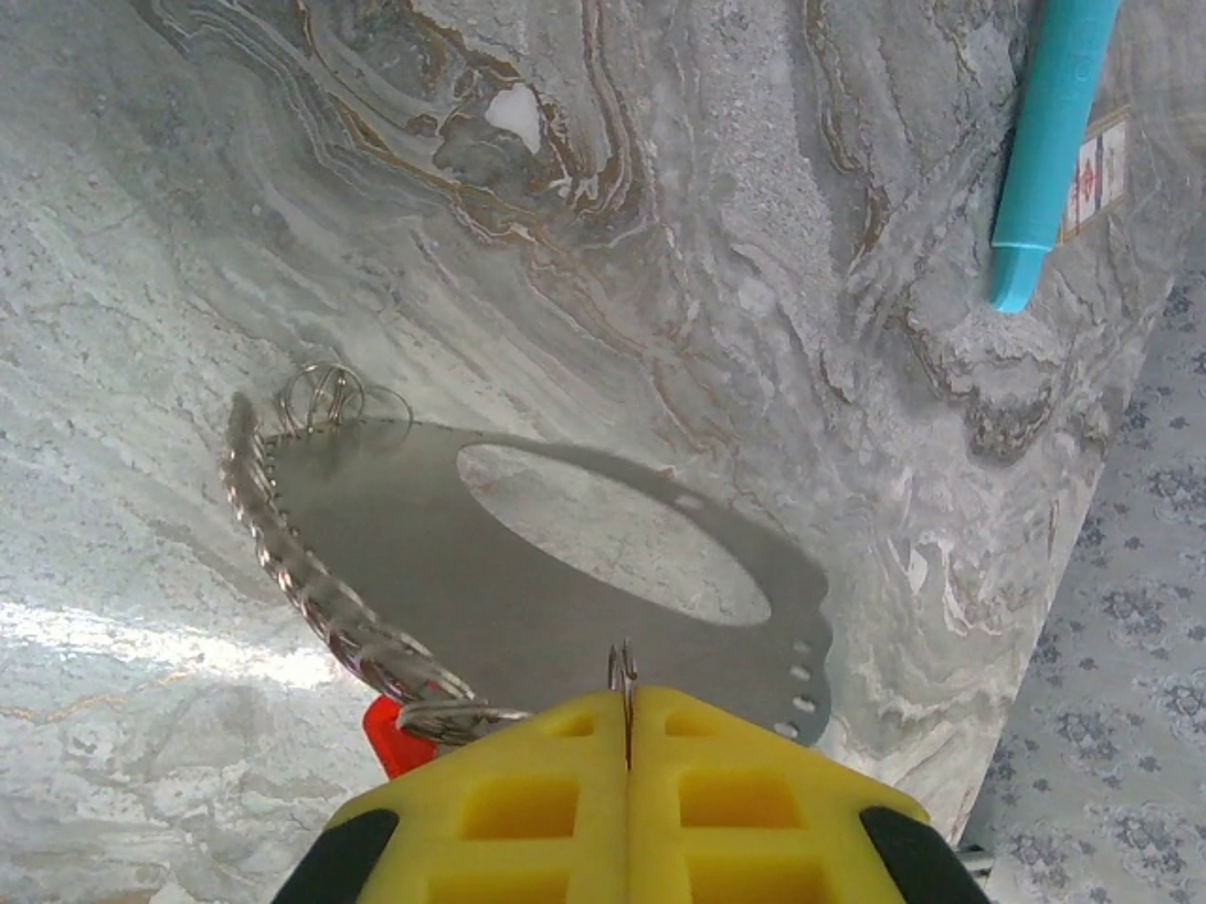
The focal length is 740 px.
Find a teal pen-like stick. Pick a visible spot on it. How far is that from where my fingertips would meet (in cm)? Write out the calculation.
Where the fingertips would meet: pixel (622, 731), depth ≈ 9.3 cm
Teal pen-like stick: pixel (1075, 32), depth ≈ 38.2 cm
Ahead = object depth - fingertip depth = 38.2 - 9.3 = 28.9 cm
Right of the fingertips ≈ 24.1 cm
Down from the fingertips ≈ -25.5 cm
Total distance = sqrt(ahead^2 + right^2 + down^2) = sqrt(28.9^2 + 24.1^2 + (-25.5)^2) = 45.5 cm
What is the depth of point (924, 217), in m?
0.39
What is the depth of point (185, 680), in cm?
22.1
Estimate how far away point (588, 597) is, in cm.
30.4
